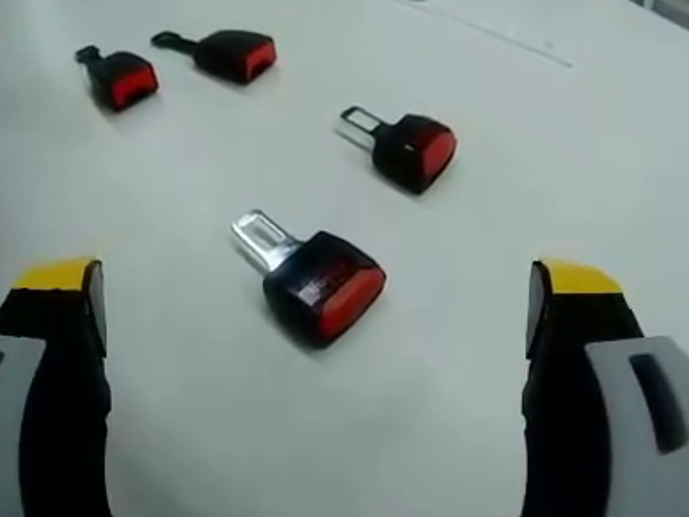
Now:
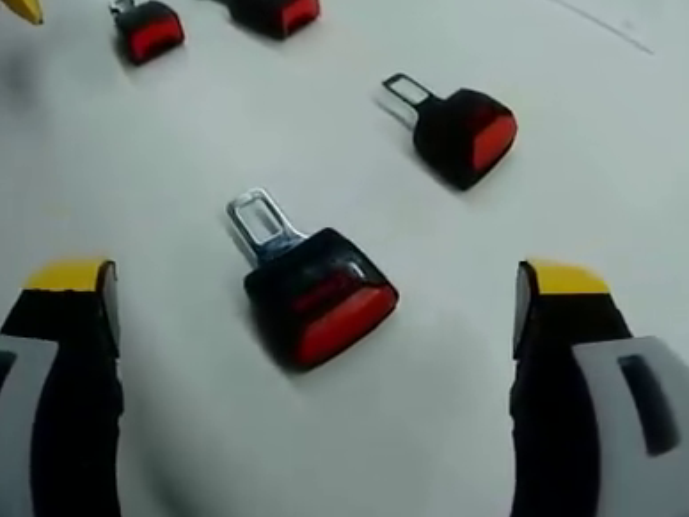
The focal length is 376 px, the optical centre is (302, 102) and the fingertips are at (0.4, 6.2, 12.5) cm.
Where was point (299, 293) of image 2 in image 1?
[310, 283]
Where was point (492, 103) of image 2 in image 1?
[433, 124]
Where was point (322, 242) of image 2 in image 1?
[319, 242]
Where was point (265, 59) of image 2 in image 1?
[232, 102]
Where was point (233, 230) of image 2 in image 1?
[239, 245]
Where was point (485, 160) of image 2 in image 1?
[433, 169]
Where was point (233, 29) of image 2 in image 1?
[198, 76]
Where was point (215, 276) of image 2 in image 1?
[231, 284]
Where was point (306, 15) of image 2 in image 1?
[265, 61]
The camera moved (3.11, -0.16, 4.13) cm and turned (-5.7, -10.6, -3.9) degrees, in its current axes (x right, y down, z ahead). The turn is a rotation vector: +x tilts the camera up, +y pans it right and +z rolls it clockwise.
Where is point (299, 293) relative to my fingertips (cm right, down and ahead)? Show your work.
Match in image 1: (310, 283)
Lens distortion: large, but it has little effect on this depth
Corrected for the turn = (310, 283) rotated by (5.7, 10.6, 3.9) degrees = (368, 244)
Shift in x = 368 − 299 = 69 px
Pixels from centre = 368 − 302 = 66 px
Depth = (focal length × move right − pixels from centre × move ahead) ÷ shift = (376 × 3.11 − 66 × 4.13) ÷ 69 = (1169.36 − 272.58) ÷ 69 = 896.78 ÷ 69 = 13.0 cm
Right of the camera ≈ -0.1 cm
Down from the camera ≈ 7.3 cm
Offset = (right, down, depth) − fingertips = (-0.1, 7.3, 13.0) − (0.4, 6.2, 12.5) = (-0.5, 1.1, 0.5) cm
If I closed now, would that point be between the fingertips? maybe
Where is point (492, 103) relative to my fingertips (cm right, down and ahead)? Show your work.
Match in image 1: (433, 124)
Lens distortion: too large to triangulate
Estimated depth ≈ 19.4 cm
Right of the camera ≈ 10.8 cm
Down from the camera ≈ 0.1 cm
Offset = (right, down, depth) − fingertips = (10.8, 0.1, 19.4) − (0.4, 6.2, 12.5) = (10.4, -6.1, 6.9) cm
If I closed now, would that point be between the fingertips? no
